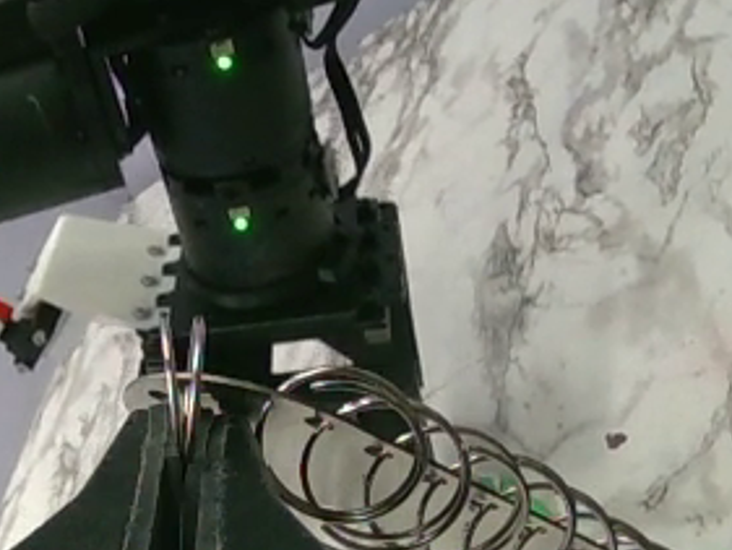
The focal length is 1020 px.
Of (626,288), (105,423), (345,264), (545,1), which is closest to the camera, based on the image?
(345,264)

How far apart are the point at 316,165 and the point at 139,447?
0.758ft

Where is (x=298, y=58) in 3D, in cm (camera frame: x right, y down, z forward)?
(-2.2, -6.9, 32.8)

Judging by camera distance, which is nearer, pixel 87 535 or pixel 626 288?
pixel 87 535

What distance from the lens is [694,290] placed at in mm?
437

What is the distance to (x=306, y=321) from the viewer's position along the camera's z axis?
355 millimetres

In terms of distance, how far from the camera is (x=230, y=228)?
33.9cm

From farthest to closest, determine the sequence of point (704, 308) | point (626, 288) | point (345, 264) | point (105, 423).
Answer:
point (105, 423) > point (626, 288) > point (704, 308) > point (345, 264)

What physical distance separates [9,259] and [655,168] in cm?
63.0

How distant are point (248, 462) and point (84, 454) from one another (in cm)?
67.9

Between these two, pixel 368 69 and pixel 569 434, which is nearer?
pixel 569 434

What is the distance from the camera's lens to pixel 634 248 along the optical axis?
47.7 centimetres

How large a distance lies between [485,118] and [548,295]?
172mm

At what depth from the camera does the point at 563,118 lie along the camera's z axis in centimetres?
57.6

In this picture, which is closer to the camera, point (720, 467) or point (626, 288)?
point (720, 467)

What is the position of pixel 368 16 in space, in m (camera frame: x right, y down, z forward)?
(0.000, -0.212, 0.854)

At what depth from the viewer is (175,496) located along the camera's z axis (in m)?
0.116

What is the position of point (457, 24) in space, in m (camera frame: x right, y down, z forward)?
(0.062, -0.175, 0.734)

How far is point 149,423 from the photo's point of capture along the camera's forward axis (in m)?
0.133

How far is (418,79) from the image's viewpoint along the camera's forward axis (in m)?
0.727

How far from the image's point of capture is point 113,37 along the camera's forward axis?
0.295m
